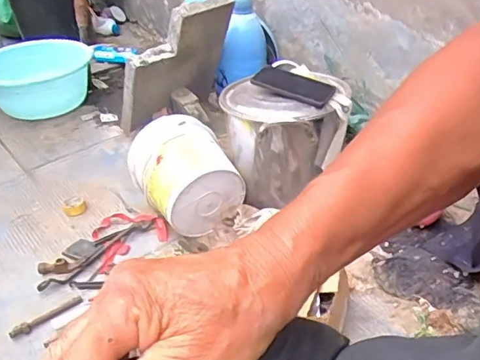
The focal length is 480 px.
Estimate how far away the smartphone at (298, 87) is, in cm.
100.7
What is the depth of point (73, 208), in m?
1.097
